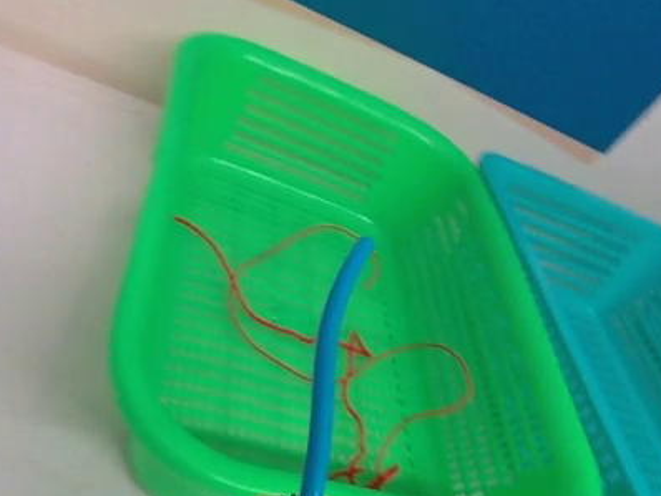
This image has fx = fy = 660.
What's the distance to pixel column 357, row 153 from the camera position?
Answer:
56.0cm
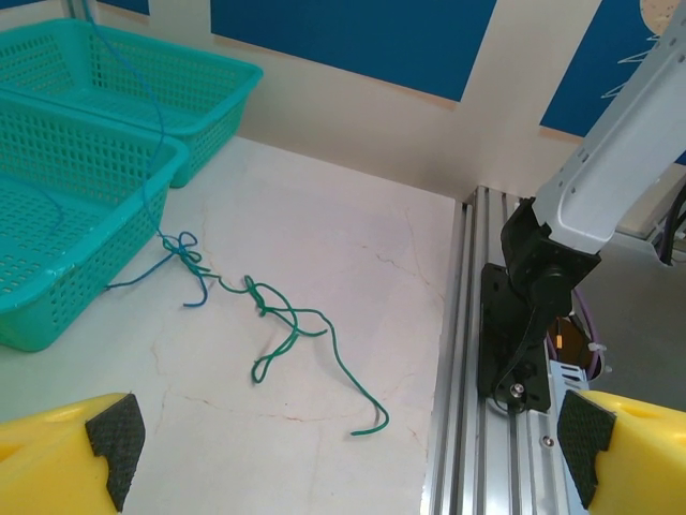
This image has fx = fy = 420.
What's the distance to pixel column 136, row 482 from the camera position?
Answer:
30.4cm
